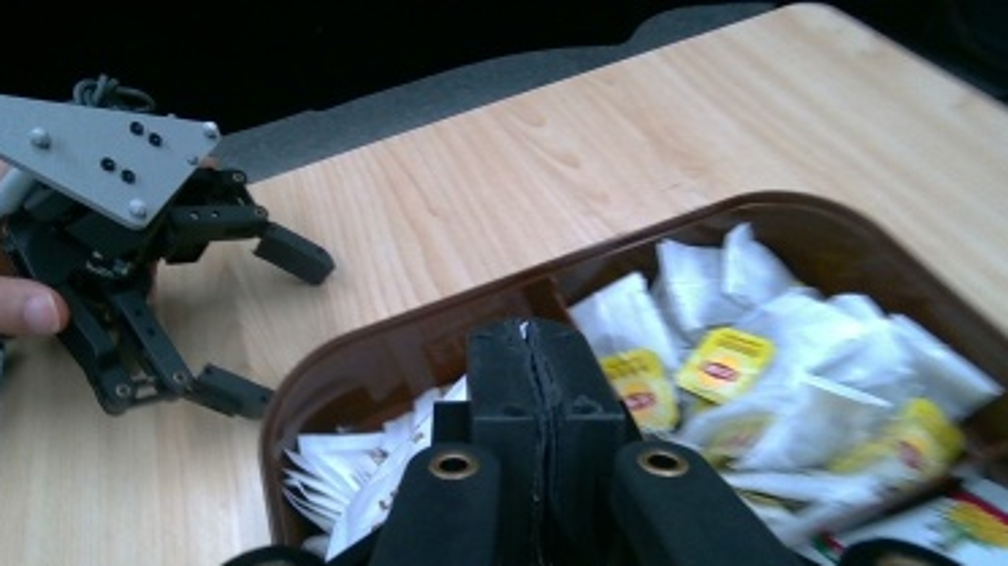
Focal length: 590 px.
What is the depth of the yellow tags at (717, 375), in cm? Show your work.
Real span ≈ 3.2 cm
Edge pixels: (700, 399), (748, 334)
Span in the image = sqrt((748 - 700)^2 + (399 - 334)^2) = 81 px
Depth = focal length * real span / span in the image = 590 * 3.2 / 81 = 23.3 cm
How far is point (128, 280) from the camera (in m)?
0.252
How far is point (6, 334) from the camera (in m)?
0.230
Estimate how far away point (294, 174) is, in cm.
39.5
